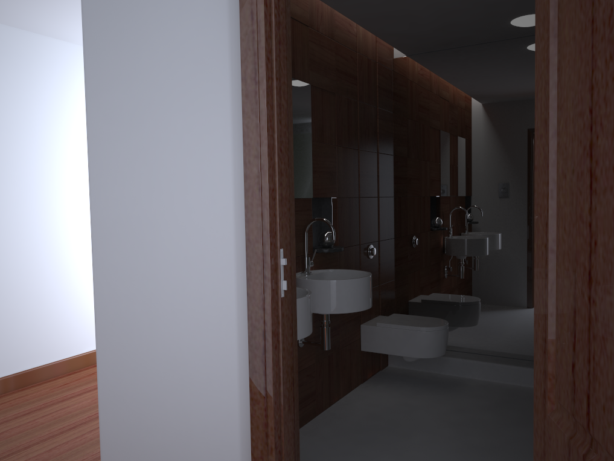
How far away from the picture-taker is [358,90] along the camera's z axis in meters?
3.55

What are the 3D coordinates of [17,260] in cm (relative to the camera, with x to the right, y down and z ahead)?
(-199, 20, 368)

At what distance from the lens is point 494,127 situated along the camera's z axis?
12.2 feet

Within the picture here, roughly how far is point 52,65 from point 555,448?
4029 millimetres

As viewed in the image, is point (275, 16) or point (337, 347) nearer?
point (275, 16)

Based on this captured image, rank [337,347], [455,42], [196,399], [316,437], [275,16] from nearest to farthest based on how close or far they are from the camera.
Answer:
[275,16]
[196,399]
[316,437]
[337,347]
[455,42]

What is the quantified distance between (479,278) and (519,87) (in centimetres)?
133

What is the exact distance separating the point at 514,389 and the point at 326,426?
135 cm

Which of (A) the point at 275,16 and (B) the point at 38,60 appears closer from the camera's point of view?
(A) the point at 275,16

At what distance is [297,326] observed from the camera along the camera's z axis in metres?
2.14

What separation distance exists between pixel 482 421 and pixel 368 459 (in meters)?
0.80

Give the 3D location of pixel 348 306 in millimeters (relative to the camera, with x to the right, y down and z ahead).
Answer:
(202, 374, 2632)

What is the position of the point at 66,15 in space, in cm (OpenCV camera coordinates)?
(-155, -138, 344)

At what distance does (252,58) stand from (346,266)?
213cm

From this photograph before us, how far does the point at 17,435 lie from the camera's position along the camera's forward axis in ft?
9.63

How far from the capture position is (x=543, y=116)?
3.46ft

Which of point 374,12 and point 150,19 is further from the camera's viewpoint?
point 374,12

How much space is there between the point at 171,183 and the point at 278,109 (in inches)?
18.0

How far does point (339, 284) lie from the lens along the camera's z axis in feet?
8.59

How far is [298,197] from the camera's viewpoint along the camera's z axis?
114 inches

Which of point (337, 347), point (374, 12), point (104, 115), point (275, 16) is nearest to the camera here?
point (275, 16)

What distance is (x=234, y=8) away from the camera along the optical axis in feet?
5.07

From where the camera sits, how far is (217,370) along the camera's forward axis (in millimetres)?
1660
